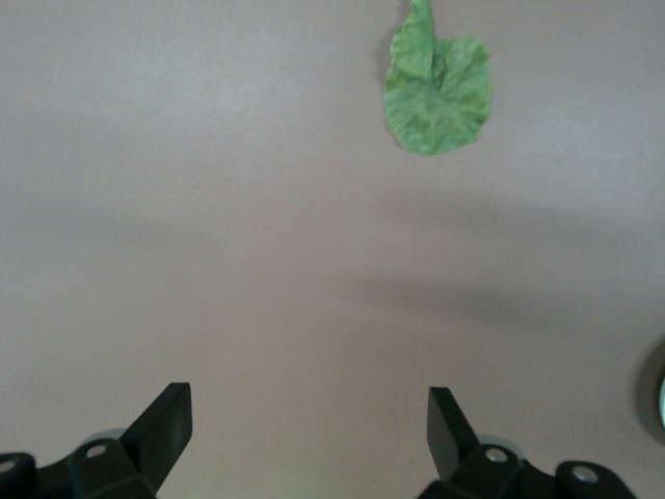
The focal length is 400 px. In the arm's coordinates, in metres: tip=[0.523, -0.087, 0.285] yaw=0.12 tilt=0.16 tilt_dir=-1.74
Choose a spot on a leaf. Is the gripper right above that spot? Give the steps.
Leaf: at (437, 99)
Going straight down, the gripper lands at: (338, 247)
Gap right in the image ≈ 0.101 m
Gap up in the image ≈ 0.151 m
Image right, in the arm's axes = (cos(yaw), sin(yaw)) = (cos(0.12), sin(0.12)) = (0.993, 0.120)
Image up, in the arm's axes = (-sin(yaw), cos(yaw)) = (-0.120, 0.993)
Move = gap right · image right + gap up · image up = 0.101 · (0.993, 0.120) + 0.151 · (-0.120, 0.993) = (0.082, 0.162) m
New position = tip + move = (0.523, -0.087) + (0.082, 0.162) = (0.605, 0.075) m
Distance to move = √(0.082² + 0.162²) = 0.182 m
Lined up (within 0.02 m)? 0.182 ≥ 0.02, so no
